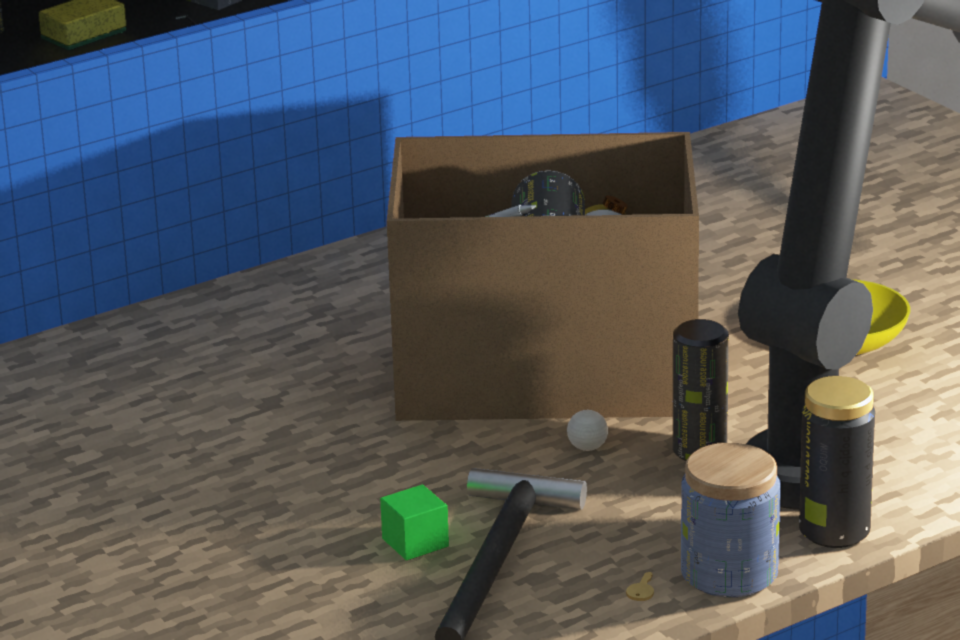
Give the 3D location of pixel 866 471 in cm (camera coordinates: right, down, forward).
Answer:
(35.0, 13.7, 269.5)

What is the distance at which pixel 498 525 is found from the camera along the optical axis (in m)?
2.729

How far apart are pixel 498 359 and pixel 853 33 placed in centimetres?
51.8

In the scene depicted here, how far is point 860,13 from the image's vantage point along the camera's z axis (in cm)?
263.1

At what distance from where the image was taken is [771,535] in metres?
2.641

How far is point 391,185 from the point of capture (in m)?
2.932

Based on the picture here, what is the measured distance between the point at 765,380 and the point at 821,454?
34.0 centimetres

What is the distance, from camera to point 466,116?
3.366 metres

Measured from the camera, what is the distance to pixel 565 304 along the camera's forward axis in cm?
289.8

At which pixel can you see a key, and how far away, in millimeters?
[641, 589], 2667 millimeters

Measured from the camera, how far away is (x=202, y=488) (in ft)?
9.360

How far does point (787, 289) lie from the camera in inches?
107.02

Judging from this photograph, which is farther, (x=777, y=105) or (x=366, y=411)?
(x=777, y=105)

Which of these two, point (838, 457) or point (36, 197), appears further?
point (36, 197)

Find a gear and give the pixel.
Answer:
[615, 204]

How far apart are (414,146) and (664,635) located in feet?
2.183

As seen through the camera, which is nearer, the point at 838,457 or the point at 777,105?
the point at 838,457

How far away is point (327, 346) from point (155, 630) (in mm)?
547

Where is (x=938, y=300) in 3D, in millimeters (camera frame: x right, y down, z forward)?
(487, -21, 3162)
